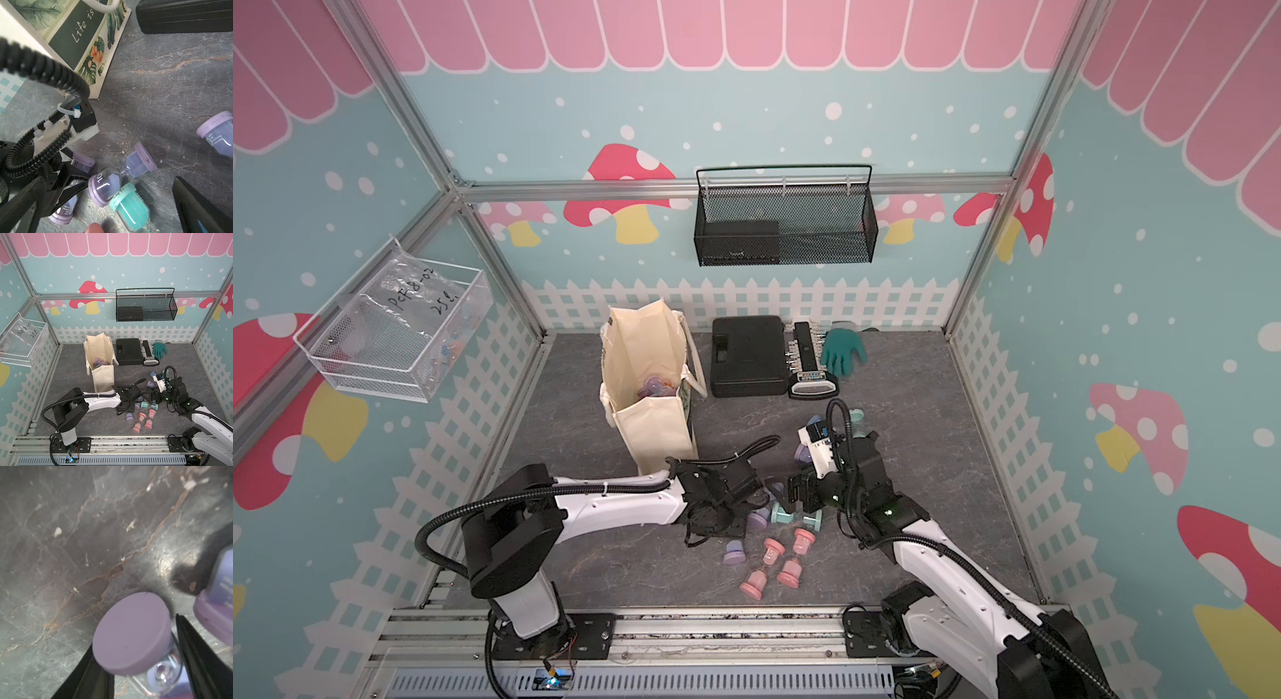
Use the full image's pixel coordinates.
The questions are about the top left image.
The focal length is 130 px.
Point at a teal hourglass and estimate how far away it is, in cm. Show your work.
Pixel: (129, 207)
Edge pixels: (120, 217), (142, 199)
Span in the image = √((142 - 120)² + (217 - 199)²) = 28 px
Real span ≈ 3.6 cm
Distance from the camera = focal length · real span / span in the image = 130 · 3.6 / 28 = 16.7 cm
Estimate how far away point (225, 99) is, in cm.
19.2
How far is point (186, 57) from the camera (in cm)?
25.1
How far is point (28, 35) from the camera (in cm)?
19.1
